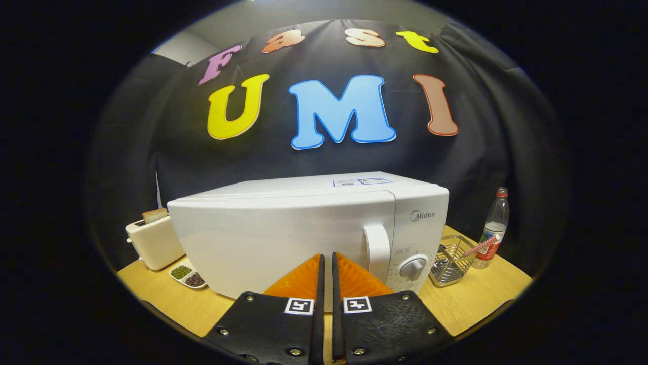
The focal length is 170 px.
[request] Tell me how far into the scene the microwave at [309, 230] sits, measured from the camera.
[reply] Roughly 14.6 cm from the viewpoint.
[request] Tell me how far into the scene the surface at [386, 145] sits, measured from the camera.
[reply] Roughly 46.4 cm from the viewpoint.
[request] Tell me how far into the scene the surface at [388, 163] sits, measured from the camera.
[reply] Roughly 47.5 cm from the viewpoint.
